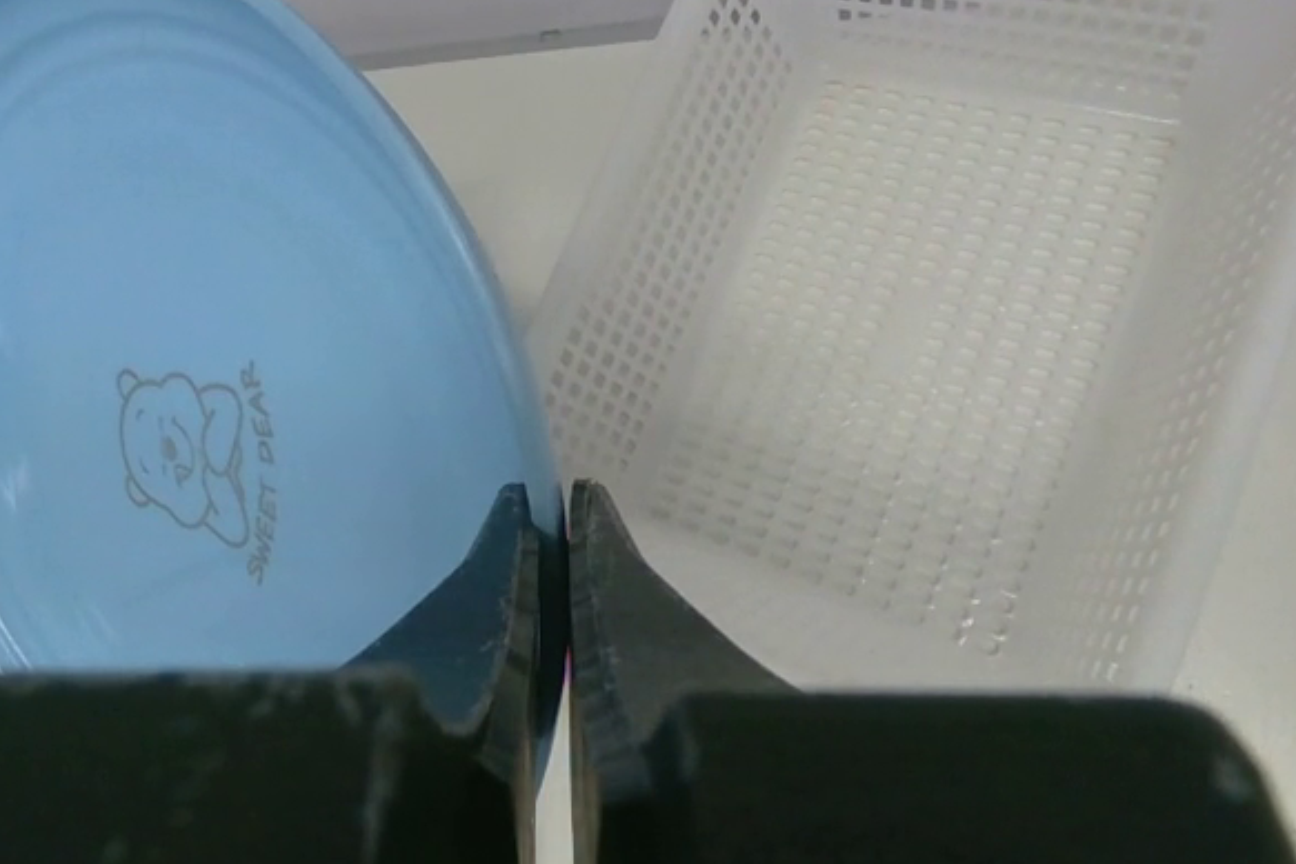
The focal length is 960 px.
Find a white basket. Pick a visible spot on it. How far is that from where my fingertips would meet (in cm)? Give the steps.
Where the fingertips would meet: at (560, 503), depth ≈ 14.9 cm
White basket: at (923, 300), depth ≈ 46.7 cm
Ahead = object depth − fingertip depth = 46.7 − 14.9 = 31.8 cm
Right of the fingertips ≈ 17.4 cm
Down from the fingertips ≈ -6.1 cm
Distance = √(ahead² + right² + down²) = √(31.8² + 17.4² + (-6.1)²) = 36.8 cm
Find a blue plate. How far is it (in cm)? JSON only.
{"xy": [170, 425], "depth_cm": 18.1}
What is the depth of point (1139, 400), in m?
0.403
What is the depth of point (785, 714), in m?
0.033
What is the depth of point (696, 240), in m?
0.480
